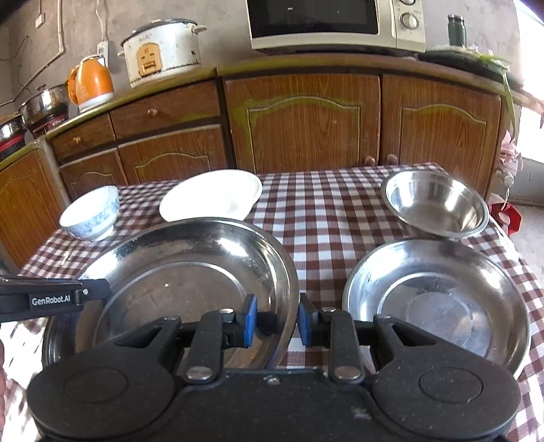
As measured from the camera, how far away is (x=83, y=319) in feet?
0.489

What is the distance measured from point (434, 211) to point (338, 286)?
0.215 m

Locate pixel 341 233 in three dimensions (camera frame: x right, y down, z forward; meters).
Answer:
(0.093, -0.007, 0.333)

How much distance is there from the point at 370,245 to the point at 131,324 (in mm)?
284

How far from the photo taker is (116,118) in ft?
1.979

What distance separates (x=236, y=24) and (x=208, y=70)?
0.533m

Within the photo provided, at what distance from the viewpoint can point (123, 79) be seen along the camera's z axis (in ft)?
3.029

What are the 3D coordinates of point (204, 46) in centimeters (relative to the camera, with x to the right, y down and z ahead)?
(-29.2, -82.5, 82.4)

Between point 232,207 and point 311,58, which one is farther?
point 311,58

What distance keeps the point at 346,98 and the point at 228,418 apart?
2.007 feet

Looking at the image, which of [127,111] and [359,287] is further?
[127,111]

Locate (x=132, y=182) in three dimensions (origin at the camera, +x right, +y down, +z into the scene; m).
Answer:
(-0.466, -0.186, 0.735)

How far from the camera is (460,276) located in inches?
9.20

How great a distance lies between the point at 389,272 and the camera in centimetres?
25.8

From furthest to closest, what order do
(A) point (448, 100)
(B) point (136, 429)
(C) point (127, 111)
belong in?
(C) point (127, 111) → (A) point (448, 100) → (B) point (136, 429)

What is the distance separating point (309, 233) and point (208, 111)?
45.6 centimetres

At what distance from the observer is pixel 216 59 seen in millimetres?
860

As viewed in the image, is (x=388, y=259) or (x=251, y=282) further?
(x=388, y=259)

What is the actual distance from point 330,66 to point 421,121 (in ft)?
0.838

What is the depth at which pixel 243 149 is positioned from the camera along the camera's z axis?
0.623m

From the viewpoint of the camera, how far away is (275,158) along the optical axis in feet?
2.046

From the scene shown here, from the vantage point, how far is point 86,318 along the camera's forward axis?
0.152 m

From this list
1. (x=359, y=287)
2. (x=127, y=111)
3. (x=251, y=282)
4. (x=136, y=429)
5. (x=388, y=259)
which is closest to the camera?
(x=136, y=429)
